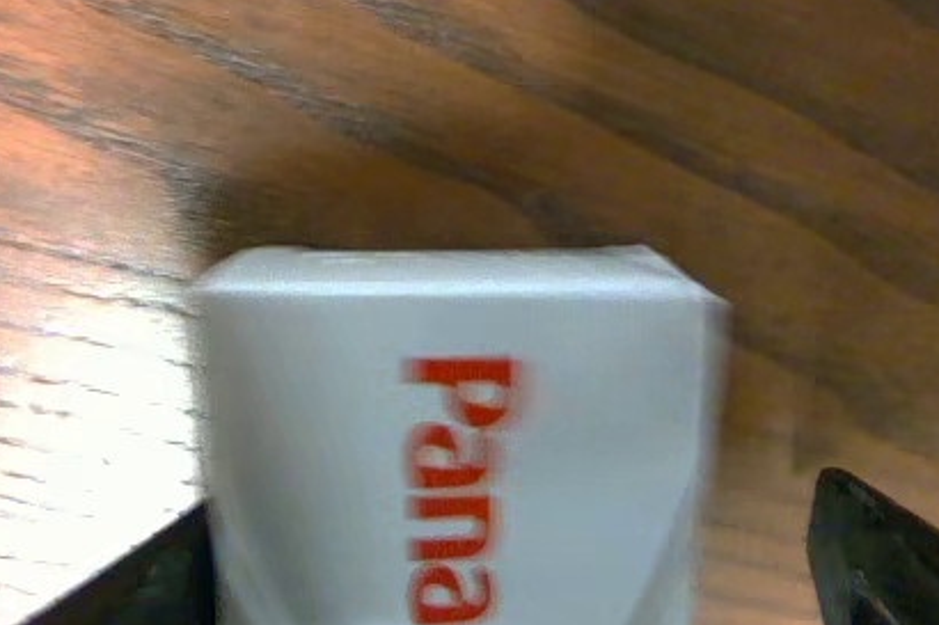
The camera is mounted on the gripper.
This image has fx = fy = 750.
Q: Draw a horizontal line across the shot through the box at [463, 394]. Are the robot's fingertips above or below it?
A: Below.
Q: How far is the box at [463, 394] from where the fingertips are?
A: 2.9 centimeters.
